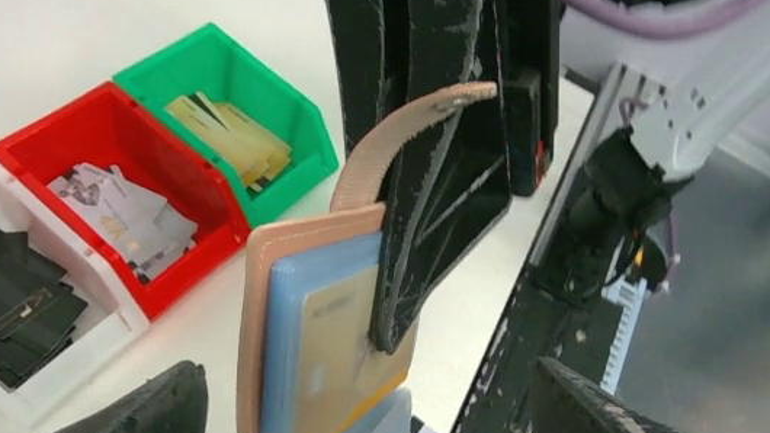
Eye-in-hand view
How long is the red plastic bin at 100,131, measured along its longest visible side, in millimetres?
Roughly 183 millimetres.

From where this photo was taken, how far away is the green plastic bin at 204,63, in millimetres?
Close to 616 millimetres.

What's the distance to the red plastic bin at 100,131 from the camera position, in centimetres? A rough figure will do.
The camera is 56 centimetres from the red plastic bin at 100,131.

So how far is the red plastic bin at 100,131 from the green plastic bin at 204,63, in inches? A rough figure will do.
About 5 inches, straight-line.

